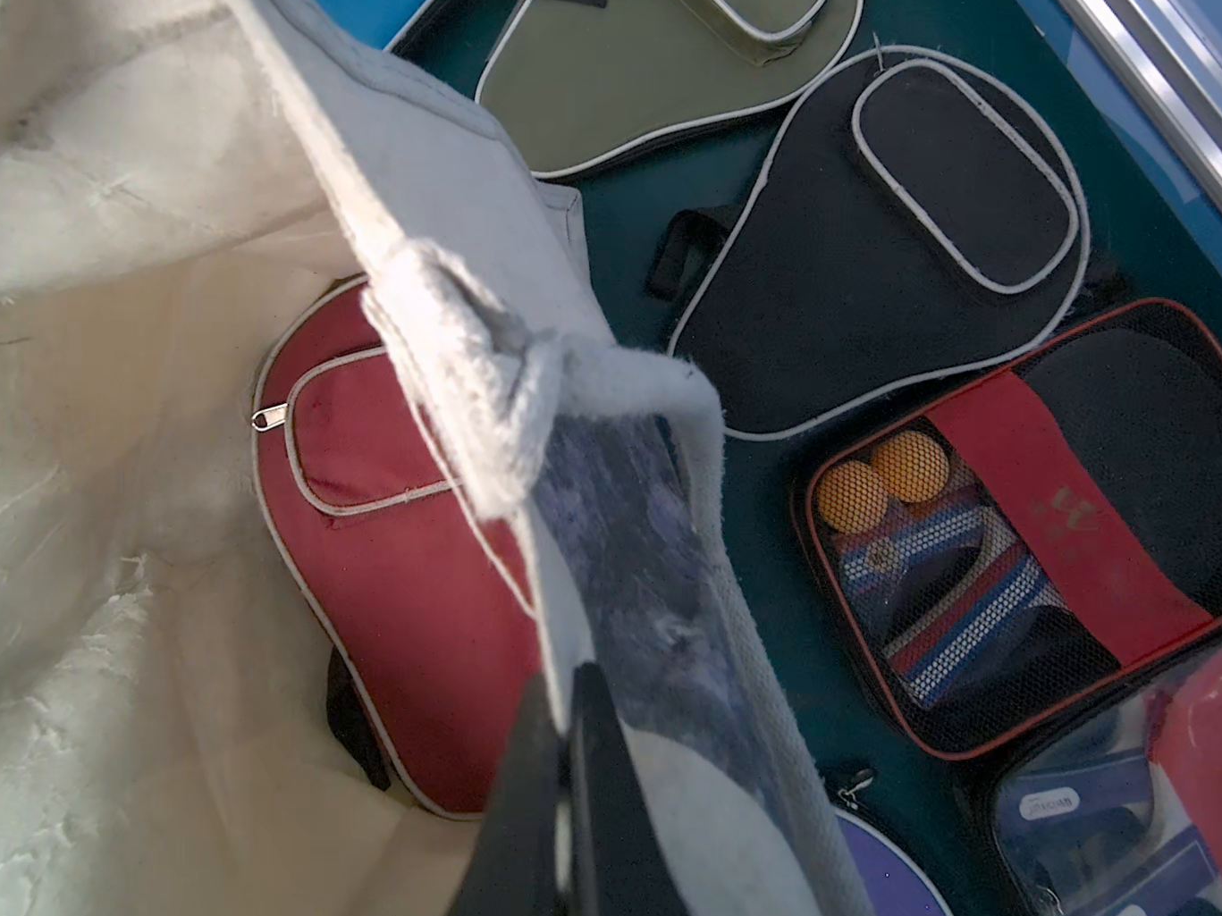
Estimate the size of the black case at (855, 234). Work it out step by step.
Physical span ≈ 24.5 cm
Edge pixels: (698, 289), (1071, 159)
Apparent span = √((1071 - 698)² + (289 - 159)²) = 395 px
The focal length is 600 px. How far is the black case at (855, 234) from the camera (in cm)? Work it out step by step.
Distance = focal length · physical span / apparent span = 600 · 24.5 / 395 = 37.2 cm
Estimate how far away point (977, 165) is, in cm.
36.6
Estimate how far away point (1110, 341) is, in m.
0.356
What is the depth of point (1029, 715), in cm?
32.8
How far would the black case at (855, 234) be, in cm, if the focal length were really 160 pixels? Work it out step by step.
Distance = focal length · physical span / apparent span = 160 · 24.5 / 395 = 9.9 cm
